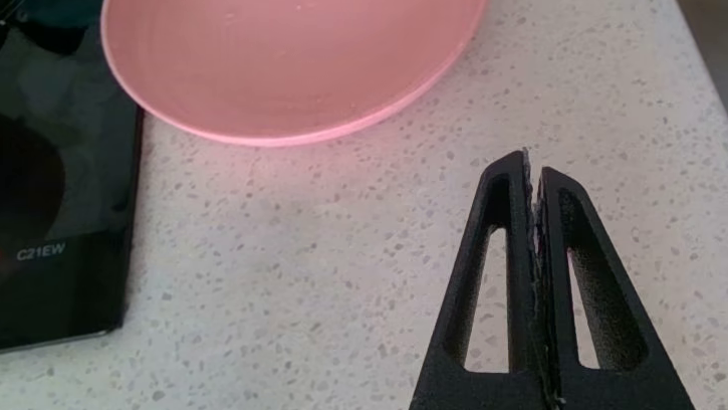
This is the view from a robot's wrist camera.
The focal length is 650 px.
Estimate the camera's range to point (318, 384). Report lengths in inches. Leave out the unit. 10.8
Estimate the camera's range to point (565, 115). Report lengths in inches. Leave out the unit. 11.9
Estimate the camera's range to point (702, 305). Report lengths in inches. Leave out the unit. 10.0
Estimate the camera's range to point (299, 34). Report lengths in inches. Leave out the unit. 14.5
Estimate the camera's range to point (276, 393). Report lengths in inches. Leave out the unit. 10.8
